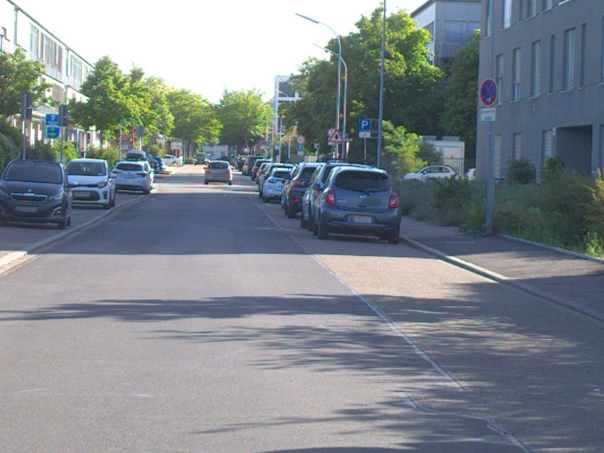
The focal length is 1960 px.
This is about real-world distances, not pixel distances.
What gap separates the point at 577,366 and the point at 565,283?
11.2 metres

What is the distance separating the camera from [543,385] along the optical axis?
14.2m

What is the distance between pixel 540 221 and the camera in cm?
4206

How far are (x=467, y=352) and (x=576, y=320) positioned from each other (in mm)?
4333

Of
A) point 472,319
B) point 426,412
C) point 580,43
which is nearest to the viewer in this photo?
point 426,412

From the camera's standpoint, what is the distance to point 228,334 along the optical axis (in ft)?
56.4

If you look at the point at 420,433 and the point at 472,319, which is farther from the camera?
the point at 472,319

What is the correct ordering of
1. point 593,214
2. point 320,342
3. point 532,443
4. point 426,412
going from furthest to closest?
point 593,214 > point 320,342 > point 426,412 > point 532,443

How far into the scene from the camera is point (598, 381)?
1470 centimetres

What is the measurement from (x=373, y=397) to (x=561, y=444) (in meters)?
1.87

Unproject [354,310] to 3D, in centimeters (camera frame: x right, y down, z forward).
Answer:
(54, 86, 2037)

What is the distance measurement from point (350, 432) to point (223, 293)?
10.9 meters

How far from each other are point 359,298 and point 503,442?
36.7 feet

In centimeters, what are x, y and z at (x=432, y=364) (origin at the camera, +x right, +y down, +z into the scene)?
(100, 106, 1518)

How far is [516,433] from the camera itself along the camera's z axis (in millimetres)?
11428

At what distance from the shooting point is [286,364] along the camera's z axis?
14.7 metres

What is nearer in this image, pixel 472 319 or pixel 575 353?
pixel 575 353

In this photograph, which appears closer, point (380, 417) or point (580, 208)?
point (380, 417)

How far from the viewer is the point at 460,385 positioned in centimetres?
1393

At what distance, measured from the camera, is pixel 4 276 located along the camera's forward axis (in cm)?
2463

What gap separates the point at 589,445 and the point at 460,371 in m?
3.61

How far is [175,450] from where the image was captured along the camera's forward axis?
10297mm

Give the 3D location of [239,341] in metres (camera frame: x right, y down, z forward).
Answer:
(-0.52, 0.95, 16.42)
